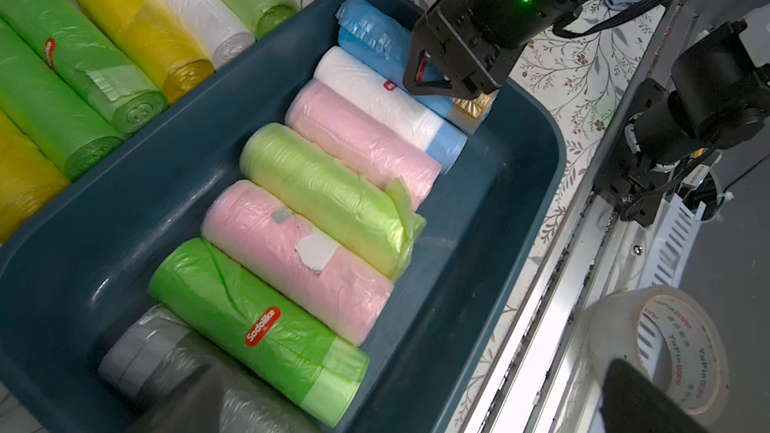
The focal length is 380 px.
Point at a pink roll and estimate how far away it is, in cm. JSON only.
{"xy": [252, 227], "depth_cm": 25.2}
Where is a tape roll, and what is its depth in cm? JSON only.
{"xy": [625, 315], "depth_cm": 31.5}
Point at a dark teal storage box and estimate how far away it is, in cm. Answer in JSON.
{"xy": [63, 294], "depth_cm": 23.5}
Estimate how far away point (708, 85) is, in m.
0.346
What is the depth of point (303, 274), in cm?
24.6
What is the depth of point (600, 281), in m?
0.369
